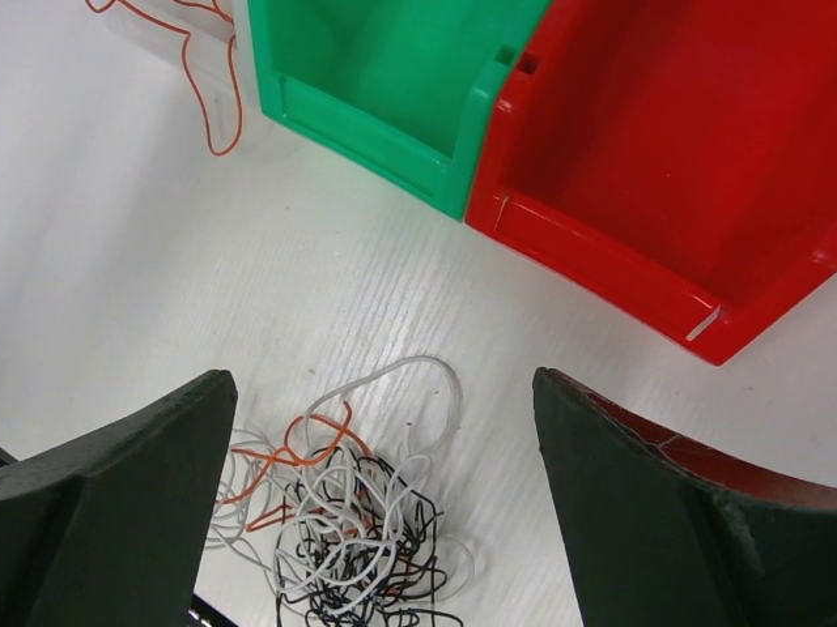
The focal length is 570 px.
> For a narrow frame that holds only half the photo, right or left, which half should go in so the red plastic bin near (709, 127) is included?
Right.
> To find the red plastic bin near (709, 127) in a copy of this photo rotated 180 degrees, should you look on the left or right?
Left.
